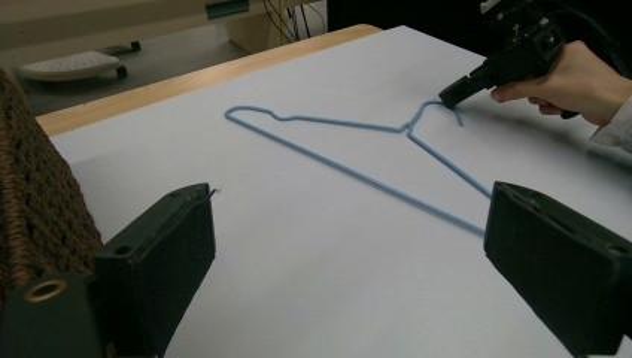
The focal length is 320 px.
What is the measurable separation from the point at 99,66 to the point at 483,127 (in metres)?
1.73

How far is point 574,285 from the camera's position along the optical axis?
0.216 feet

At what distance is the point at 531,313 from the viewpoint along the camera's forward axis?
227 millimetres

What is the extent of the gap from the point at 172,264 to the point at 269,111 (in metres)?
0.35

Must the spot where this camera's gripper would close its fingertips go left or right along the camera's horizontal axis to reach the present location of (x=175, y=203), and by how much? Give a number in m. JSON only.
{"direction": "left", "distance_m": 0.046}

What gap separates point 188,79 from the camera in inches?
19.43

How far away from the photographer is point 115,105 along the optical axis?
0.44 m

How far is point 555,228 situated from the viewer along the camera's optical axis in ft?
0.23

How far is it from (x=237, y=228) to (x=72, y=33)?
1291 millimetres

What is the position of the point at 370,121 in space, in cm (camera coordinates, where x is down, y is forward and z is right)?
(-7.0, 39.8, 6.9)

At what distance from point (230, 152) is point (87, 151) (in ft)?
0.50

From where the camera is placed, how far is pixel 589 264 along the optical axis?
62 mm

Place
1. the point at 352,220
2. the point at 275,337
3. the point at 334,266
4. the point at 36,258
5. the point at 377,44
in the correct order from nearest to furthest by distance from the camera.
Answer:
the point at 36,258 → the point at 275,337 → the point at 334,266 → the point at 352,220 → the point at 377,44

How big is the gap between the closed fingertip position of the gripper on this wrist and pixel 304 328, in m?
0.14

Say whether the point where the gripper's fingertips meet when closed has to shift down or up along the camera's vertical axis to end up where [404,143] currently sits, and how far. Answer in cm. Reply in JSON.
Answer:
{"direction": "up", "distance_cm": 4.6}

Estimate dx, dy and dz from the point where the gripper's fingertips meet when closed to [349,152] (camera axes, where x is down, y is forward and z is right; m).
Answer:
(-0.034, 0.241, 0.027)

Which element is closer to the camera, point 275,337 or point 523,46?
point 275,337

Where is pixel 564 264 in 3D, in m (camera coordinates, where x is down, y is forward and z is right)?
(0.018, 0.068, 0.053)

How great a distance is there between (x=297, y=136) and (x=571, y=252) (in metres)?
0.32

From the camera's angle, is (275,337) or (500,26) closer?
(275,337)

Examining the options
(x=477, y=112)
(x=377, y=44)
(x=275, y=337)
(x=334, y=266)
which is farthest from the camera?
(x=377, y=44)

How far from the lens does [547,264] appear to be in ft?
0.24

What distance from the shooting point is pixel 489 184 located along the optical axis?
32.3 cm

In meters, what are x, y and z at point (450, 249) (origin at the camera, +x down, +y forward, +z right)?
(0.059, 0.265, 0.112)

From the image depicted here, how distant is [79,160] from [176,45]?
186.7 centimetres

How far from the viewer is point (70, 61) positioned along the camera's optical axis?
4.955 feet

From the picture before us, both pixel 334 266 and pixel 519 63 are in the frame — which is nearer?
pixel 334 266
